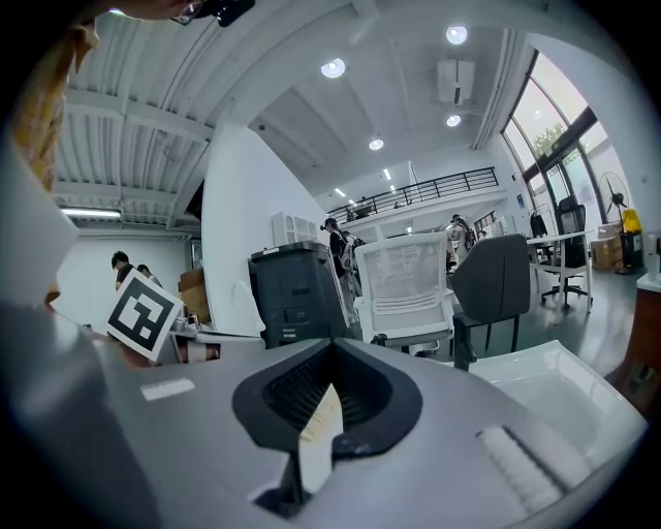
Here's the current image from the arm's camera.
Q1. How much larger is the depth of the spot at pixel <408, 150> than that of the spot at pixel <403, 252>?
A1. Approx. 391cm

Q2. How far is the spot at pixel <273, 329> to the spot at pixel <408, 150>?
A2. Approx. 656cm

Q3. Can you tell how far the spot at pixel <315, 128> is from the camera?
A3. Approx. 442cm

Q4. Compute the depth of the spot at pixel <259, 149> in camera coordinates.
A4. Approx. 241cm

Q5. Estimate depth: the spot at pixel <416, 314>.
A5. Approx. 70cm

